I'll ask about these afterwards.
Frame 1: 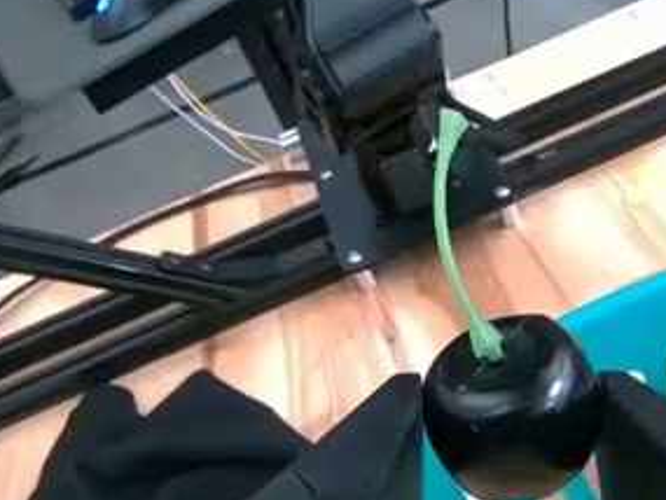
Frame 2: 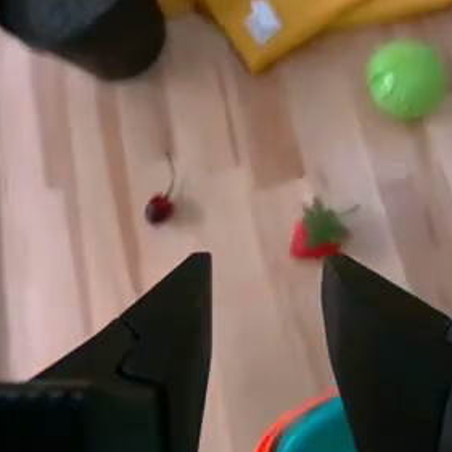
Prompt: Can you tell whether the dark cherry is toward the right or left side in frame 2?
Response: Left.

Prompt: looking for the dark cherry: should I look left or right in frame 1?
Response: Right.

